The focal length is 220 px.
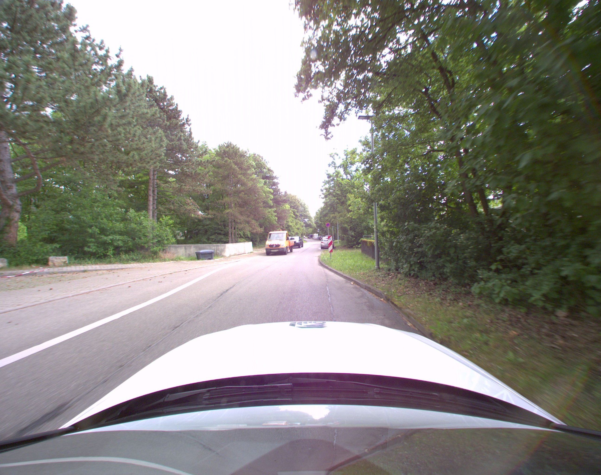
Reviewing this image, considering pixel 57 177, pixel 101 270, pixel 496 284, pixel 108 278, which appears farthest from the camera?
pixel 57 177

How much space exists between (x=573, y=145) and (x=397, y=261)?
607 cm

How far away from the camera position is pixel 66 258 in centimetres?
1173

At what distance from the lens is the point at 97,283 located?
8088 millimetres

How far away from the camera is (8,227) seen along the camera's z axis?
1127 centimetres

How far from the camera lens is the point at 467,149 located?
8.07 feet

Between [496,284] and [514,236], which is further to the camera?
[514,236]

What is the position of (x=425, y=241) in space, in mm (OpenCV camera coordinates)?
(3101, 124, 5779)

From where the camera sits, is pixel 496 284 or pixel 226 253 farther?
pixel 226 253

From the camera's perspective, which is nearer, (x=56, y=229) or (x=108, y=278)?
(x=108, y=278)

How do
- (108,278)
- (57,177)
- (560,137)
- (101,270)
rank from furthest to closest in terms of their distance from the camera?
(57,177)
(101,270)
(108,278)
(560,137)

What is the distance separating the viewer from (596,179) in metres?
2.06

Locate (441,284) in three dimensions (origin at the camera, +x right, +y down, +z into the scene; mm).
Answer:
(3357, 1168, 5509)

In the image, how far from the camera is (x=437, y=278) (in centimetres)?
579

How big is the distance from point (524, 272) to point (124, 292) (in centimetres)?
966

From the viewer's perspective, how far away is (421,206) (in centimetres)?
643

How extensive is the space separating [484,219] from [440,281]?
5.82 feet

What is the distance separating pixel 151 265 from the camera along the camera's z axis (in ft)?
42.3

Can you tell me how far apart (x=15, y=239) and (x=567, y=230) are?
19.9 m

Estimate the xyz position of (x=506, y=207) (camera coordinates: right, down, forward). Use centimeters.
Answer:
(236, -32, 263)

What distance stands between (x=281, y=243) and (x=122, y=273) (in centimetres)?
1206

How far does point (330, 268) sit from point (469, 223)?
19.7ft

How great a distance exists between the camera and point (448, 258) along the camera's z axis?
537cm
